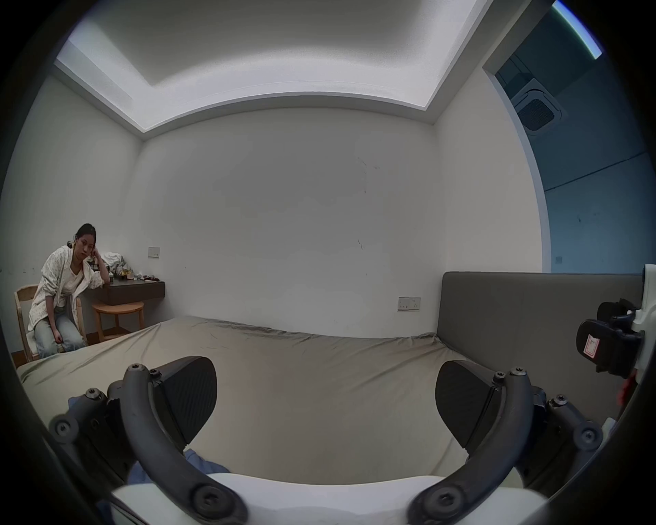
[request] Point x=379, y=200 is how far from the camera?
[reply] 134 cm
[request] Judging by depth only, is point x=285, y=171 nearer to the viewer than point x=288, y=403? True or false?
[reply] false
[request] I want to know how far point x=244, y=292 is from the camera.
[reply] 132 cm
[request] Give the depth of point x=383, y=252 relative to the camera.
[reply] 133 cm
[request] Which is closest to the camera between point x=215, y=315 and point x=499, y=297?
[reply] point x=499, y=297
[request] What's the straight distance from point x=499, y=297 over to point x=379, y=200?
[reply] 101 cm
